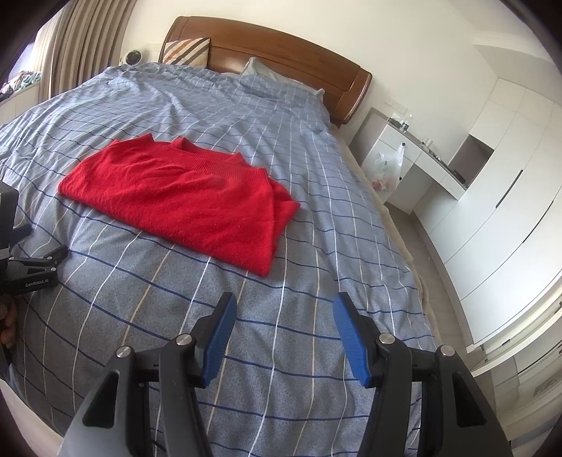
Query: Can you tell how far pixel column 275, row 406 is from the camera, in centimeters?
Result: 16.6 centimeters
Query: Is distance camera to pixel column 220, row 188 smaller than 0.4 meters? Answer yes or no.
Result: Yes
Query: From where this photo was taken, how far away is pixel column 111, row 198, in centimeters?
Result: 21.3 centimeters
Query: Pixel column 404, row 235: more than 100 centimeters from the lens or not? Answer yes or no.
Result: Yes
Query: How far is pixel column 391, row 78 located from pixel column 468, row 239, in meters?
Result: 1.627 meters
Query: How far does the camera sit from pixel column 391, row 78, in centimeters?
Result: 135.0 centimeters
